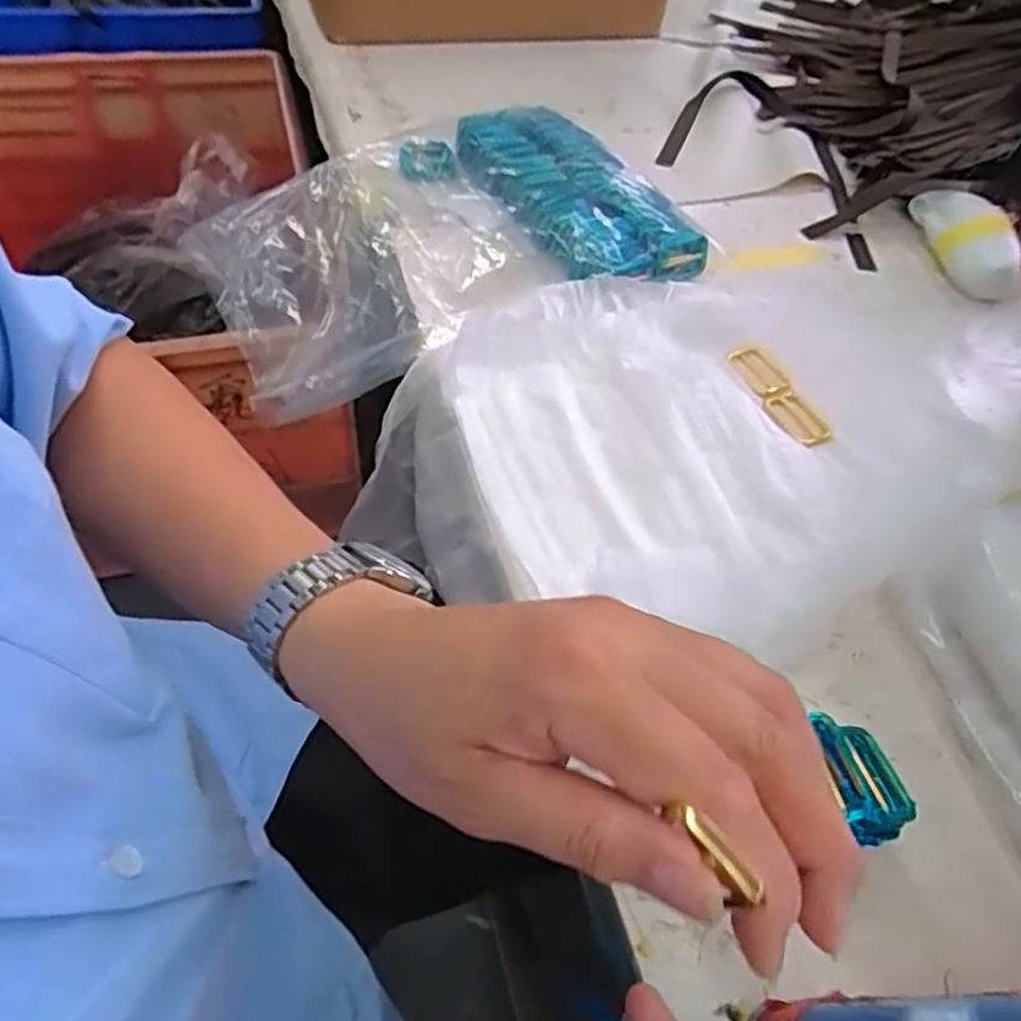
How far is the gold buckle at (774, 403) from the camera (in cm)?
50.2
